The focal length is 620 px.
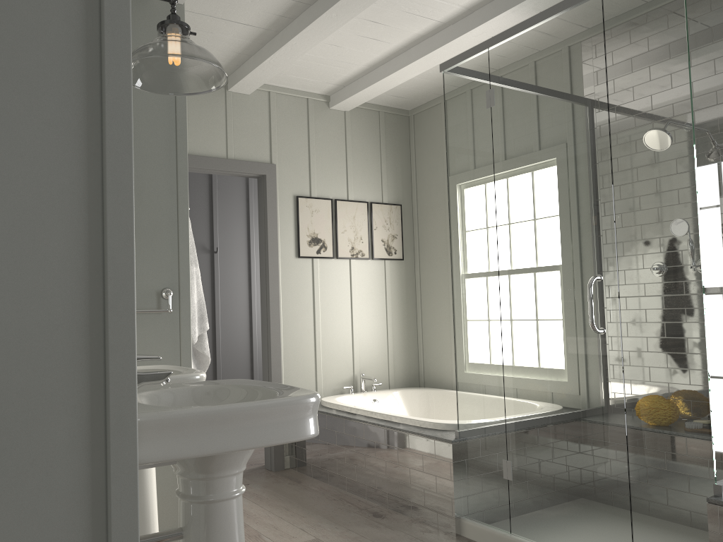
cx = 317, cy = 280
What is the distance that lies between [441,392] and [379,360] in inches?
22.0

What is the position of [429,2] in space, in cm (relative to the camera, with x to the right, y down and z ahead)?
(61, -152, 341)

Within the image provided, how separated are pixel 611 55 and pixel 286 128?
104 inches

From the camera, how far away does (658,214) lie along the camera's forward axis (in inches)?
88.0

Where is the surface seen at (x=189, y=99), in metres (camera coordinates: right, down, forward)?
(-0.87, -1.24, 4.24)

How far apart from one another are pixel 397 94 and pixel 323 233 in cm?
124

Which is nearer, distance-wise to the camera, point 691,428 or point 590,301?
point 691,428

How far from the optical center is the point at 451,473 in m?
3.06

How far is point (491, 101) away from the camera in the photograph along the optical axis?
9.53 ft

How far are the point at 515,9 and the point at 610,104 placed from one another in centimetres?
120

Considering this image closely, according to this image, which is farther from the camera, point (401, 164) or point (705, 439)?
point (401, 164)

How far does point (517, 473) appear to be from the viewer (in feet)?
9.10

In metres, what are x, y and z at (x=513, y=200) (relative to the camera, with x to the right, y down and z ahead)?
(0.88, -0.36, 2.79)

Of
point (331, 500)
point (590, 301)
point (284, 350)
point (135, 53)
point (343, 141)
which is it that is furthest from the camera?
point (343, 141)

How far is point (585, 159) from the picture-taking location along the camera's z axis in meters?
2.48

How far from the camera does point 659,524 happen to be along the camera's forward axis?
223 centimetres

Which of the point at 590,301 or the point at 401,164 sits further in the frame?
the point at 401,164

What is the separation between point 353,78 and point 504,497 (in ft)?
9.87

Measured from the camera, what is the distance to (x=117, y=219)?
118cm

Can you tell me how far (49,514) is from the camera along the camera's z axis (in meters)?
1.10

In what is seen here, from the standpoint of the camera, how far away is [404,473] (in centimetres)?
336

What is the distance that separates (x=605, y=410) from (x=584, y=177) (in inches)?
36.1

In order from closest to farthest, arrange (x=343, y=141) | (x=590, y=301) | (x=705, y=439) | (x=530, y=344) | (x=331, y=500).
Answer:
(x=705, y=439) → (x=590, y=301) → (x=530, y=344) → (x=331, y=500) → (x=343, y=141)
